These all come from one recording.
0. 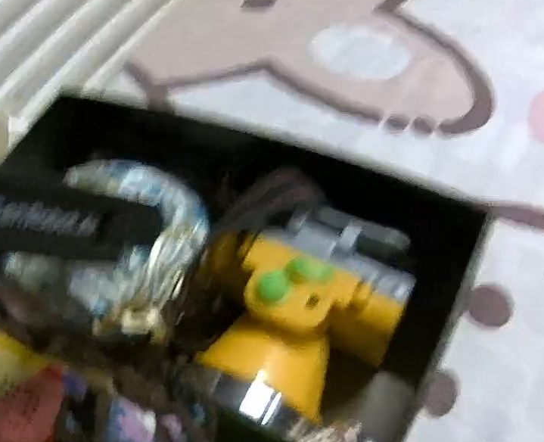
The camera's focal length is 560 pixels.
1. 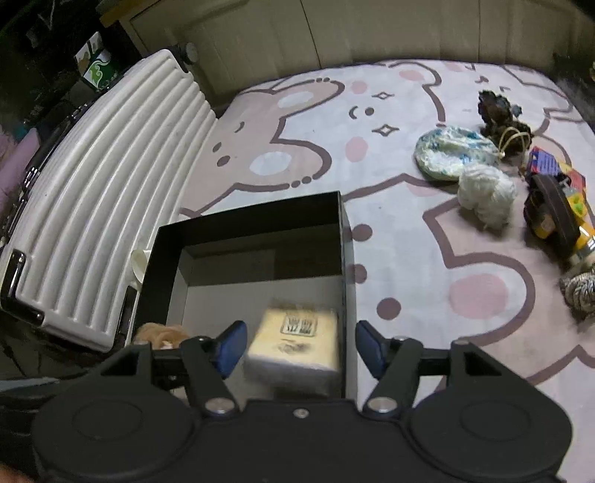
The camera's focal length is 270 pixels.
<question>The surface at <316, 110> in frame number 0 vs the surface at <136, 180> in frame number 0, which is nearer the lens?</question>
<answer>The surface at <136, 180> in frame number 0</answer>
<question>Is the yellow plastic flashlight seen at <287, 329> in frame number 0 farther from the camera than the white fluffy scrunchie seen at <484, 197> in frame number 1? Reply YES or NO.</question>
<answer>NO</answer>
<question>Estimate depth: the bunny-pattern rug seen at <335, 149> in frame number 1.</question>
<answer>342 mm</answer>
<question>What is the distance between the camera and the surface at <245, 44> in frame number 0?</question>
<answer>352 mm</answer>
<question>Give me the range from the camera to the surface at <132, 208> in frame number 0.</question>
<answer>149 mm</answer>
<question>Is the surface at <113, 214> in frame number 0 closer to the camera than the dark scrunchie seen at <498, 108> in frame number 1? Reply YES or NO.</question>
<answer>YES</answer>
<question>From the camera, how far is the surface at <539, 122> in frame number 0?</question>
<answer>280 mm</answer>
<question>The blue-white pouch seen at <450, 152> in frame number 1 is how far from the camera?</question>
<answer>257 mm</answer>
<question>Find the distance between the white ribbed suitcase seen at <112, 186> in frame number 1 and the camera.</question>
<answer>276 mm</answer>
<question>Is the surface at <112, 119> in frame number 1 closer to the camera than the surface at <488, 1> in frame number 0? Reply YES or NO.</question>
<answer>YES</answer>
